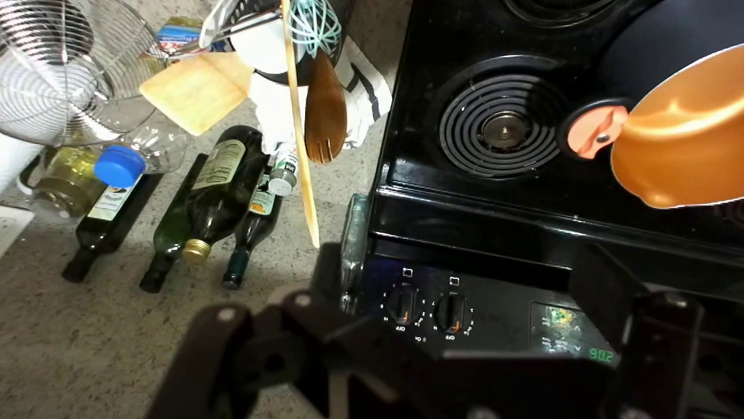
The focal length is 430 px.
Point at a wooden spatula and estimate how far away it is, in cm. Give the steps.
Pixel: (197, 88)
Opposite edges: (181, 60), (224, 116)
Span in the image = √((224 - 181)² + (116 - 60)²) = 71 px
Actual span ≈ 6.5 cm
Depth = focal length · actual span / span in the image = 430 · 6.5 / 71 = 39.4 cm
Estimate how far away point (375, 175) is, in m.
0.776
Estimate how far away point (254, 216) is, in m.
0.744
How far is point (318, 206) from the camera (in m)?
0.868
